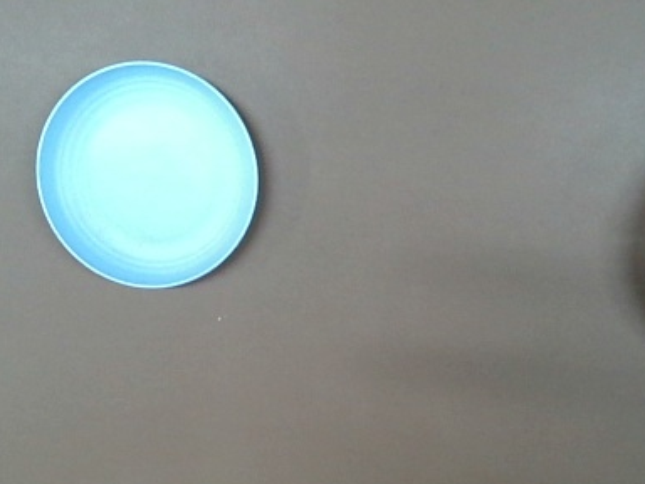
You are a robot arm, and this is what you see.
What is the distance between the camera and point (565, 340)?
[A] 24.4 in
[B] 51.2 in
A
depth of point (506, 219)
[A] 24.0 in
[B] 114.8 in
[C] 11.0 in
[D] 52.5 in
A
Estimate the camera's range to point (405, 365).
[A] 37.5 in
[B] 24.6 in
B
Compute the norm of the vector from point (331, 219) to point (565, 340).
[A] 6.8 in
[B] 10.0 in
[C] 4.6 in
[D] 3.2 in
B
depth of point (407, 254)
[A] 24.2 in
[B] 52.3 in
A
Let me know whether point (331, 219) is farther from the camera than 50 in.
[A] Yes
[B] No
B
